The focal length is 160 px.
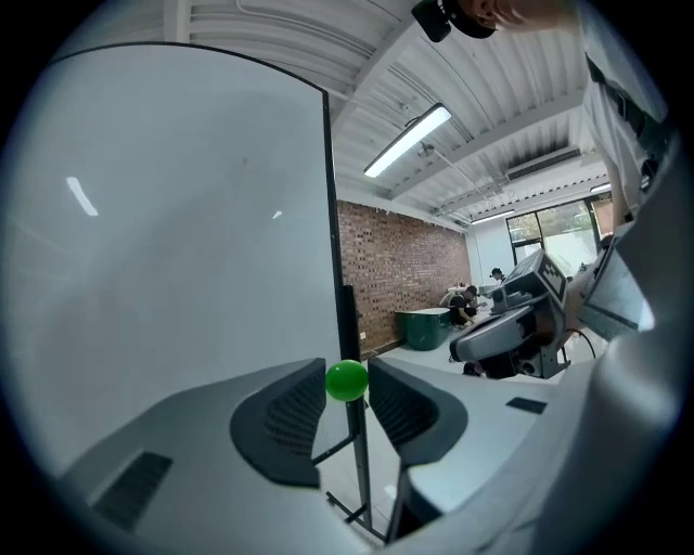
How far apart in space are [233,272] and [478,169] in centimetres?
457.3

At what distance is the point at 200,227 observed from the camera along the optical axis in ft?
0.61

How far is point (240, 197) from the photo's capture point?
0.748ft

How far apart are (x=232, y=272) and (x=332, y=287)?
0.18 meters

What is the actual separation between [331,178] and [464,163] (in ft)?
12.58

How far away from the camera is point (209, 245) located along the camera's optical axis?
195mm

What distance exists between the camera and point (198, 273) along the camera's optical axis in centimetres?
18.2

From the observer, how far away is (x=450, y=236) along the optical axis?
519.3 cm

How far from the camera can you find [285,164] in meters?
0.29

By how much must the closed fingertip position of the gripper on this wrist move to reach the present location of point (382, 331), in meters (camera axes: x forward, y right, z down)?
(3.001, 0.639, 1.056)

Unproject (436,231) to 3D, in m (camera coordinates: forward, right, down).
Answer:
(4.694, 2.717, -1.370)

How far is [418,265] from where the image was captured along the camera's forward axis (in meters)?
3.97

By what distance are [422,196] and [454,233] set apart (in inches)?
92.93

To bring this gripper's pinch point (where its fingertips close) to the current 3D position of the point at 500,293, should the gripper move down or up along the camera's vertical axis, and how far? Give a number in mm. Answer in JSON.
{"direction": "up", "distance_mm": 27}

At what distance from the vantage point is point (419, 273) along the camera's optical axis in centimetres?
395.1

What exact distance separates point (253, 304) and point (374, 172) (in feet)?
8.64

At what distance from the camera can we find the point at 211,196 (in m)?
0.20

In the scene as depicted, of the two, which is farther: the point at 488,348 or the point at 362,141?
the point at 362,141

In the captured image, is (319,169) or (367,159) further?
(367,159)

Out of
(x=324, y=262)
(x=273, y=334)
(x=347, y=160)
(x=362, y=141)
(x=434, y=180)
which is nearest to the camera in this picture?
(x=273, y=334)

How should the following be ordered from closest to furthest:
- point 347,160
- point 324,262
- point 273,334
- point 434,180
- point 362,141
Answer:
point 273,334 → point 324,262 → point 362,141 → point 347,160 → point 434,180

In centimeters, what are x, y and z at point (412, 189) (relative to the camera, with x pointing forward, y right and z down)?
(338.5, 144.9, -198.1)

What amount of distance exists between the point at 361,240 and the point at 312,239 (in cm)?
291.7

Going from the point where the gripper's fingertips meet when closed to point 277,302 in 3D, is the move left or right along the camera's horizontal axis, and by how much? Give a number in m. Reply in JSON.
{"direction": "left", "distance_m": 0.127}

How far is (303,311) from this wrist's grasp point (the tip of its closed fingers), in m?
0.20

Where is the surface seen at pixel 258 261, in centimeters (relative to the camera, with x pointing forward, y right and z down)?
(24.3, -14.5, -2.1)

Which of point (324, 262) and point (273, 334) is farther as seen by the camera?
point (324, 262)
